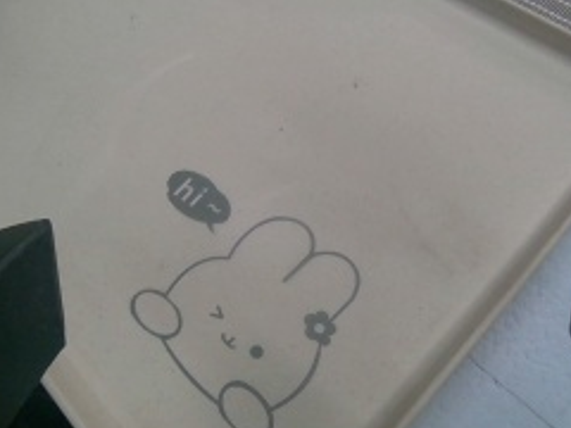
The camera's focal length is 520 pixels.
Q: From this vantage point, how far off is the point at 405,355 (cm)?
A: 18.0 cm
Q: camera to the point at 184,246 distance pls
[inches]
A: 7.9 in
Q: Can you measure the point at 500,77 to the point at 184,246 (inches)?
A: 6.6 in
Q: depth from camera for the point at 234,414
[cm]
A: 16.9 cm
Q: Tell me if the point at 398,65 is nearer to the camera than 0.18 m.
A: no
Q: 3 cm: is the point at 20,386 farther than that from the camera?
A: yes
